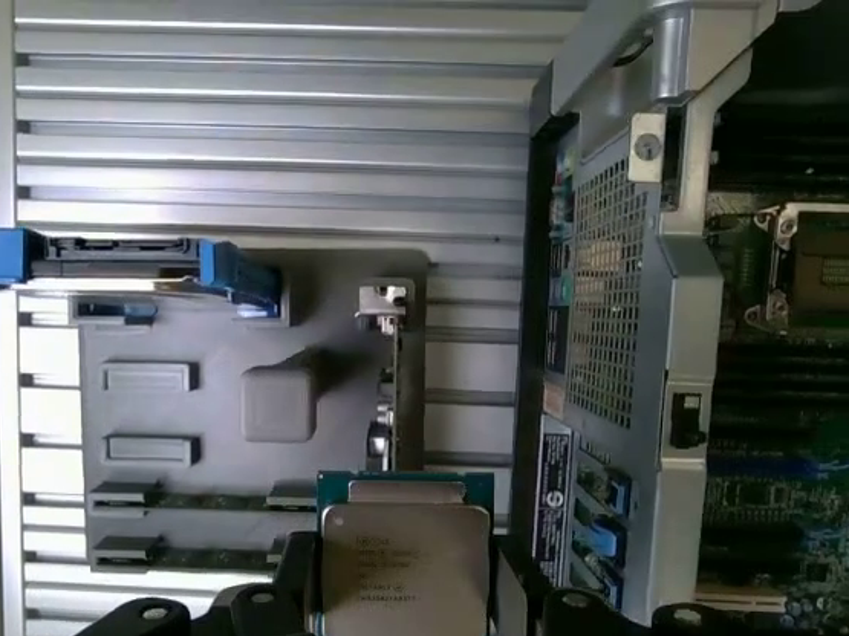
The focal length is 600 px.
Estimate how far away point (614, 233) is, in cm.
25.7
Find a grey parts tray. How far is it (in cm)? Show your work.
Pixel: (191, 444)
Endpoints: (81, 412), (422, 407)
Size in pixels = sqrt((422 - 81)**2 + (412 - 407)**2) = 341 px
Real size ~ 21.5 cm
Depth = focal length * real size / size in pixels = 600 * 21.5 / 341 = 37.8 cm
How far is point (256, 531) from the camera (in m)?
0.375
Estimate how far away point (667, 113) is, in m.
0.214
